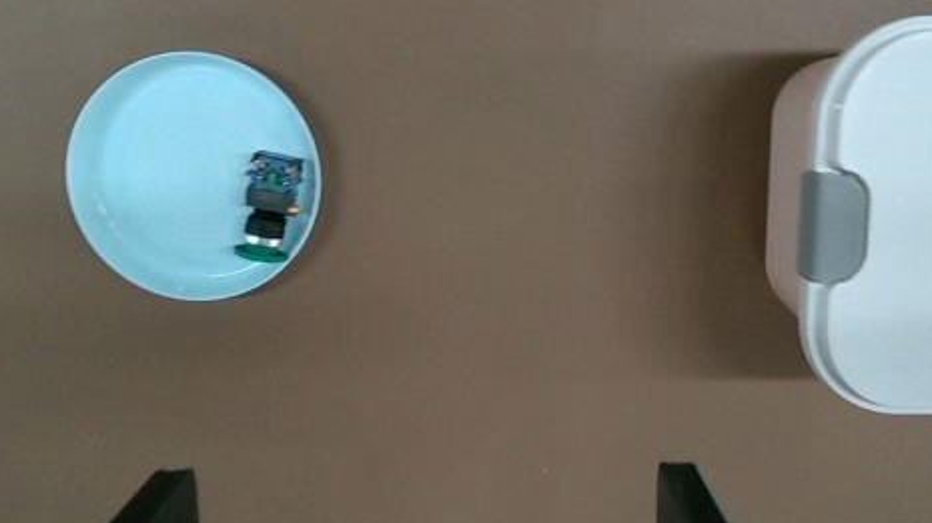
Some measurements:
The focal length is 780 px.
object width the light blue plate: 18 cm
the light blue plate distance from viewpoint: 58 cm
